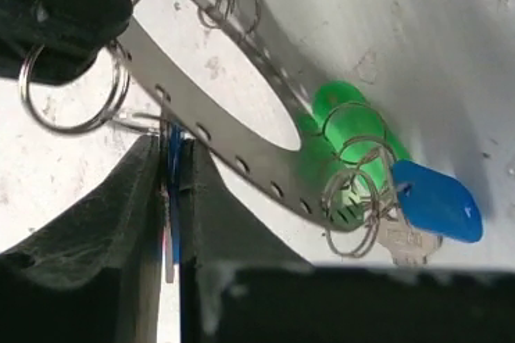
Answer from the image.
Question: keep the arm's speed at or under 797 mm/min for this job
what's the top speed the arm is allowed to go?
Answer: the arm can go up to 797 mm/min.

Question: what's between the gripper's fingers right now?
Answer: something thin, blue and silver

Question: Confirm or deny: the blue key near (437, 204) is wider than 3 centimetres. True or false?
Answer: False.

Question: distance camera the blue key near (437, 204)
(Unit: cm)
Answer: Roughly 19.3 centimetres from the viewpoint.

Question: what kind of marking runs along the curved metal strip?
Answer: a row of small holes

Question: longest dimension the blue key near (437, 204)
(Unit: cm)
Answer: around 3.0 centimetres

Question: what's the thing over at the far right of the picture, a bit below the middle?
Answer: a key with a blue head

